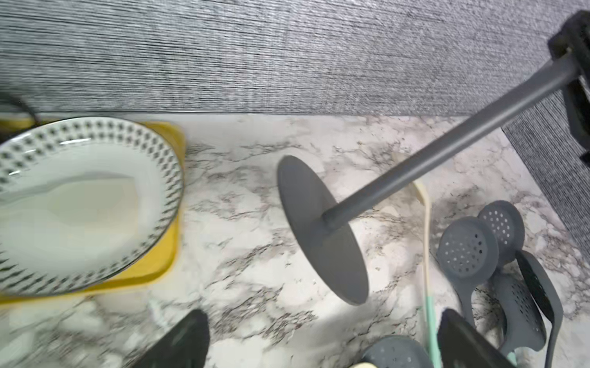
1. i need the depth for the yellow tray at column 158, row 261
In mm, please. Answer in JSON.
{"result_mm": 327}
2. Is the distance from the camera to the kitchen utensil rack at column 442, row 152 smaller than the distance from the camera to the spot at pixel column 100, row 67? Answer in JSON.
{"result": true}
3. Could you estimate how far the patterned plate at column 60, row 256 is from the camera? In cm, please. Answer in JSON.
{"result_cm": 30.4}
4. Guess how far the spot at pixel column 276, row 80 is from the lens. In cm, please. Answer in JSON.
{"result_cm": 44.1}
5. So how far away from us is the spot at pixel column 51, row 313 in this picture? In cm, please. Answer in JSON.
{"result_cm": 29.3}
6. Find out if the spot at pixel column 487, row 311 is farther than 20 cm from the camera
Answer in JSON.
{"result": true}
